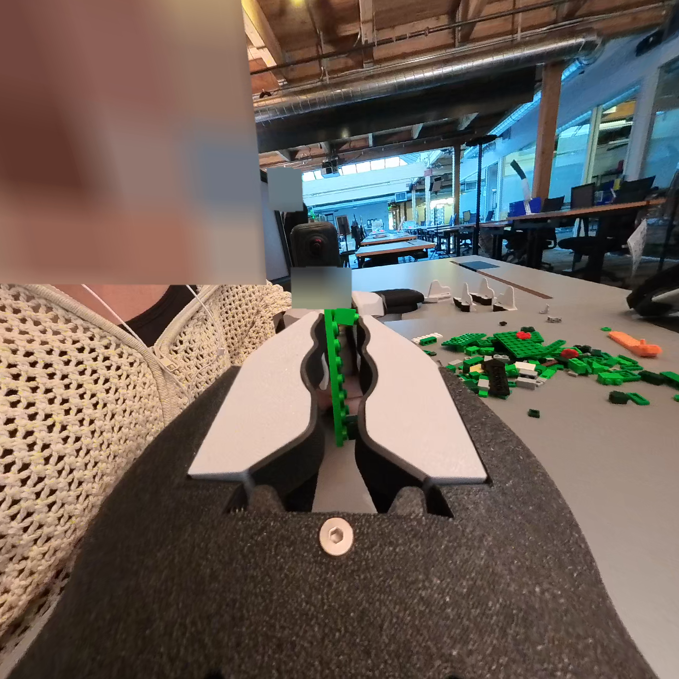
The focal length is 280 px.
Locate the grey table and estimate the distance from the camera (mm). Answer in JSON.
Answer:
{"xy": [594, 470], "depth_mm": 195}

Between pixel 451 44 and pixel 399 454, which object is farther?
pixel 451 44

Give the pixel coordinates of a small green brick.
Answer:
(347, 316)

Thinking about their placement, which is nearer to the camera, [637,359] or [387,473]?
[387,473]

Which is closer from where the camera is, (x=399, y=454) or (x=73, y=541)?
(x=399, y=454)

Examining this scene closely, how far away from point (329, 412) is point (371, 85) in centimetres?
501.2

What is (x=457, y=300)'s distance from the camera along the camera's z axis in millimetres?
699

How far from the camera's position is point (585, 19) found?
3479 mm

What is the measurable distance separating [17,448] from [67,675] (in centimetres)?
19.5

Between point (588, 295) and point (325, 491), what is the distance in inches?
29.93

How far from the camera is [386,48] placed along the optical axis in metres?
3.934

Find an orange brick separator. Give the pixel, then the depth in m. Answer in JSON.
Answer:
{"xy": [634, 343], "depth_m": 0.339}

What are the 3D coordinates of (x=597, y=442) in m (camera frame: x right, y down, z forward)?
(0.196, 0.079, 0.217)

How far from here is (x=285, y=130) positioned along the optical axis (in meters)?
4.584

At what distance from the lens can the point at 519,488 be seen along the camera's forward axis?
6.1cm

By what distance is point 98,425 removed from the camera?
0.655ft

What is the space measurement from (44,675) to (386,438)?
64mm

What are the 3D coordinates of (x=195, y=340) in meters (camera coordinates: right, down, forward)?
(-0.153, 0.001, 0.303)

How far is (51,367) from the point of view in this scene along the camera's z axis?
190 mm

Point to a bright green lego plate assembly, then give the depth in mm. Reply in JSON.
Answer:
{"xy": [335, 378], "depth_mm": 126}

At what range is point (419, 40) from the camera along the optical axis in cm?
389.2
